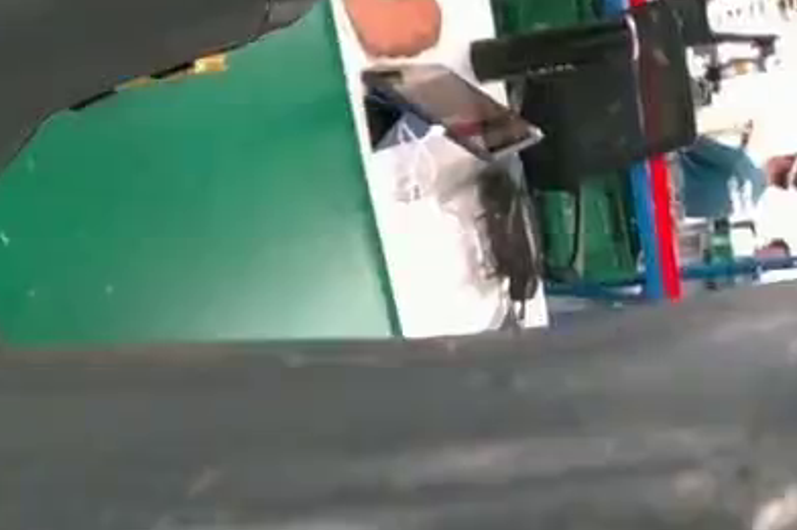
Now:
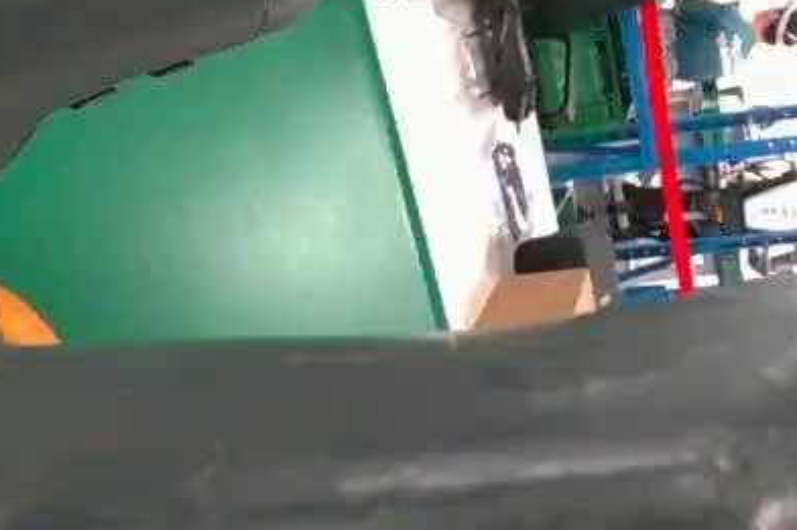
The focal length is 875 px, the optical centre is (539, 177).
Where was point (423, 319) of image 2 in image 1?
hidden
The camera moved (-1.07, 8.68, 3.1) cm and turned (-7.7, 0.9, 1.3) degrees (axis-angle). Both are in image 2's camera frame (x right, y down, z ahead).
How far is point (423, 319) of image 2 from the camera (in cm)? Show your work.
Same point in image 1: hidden, so can't triangulate
Depth ≈ 89.2 cm
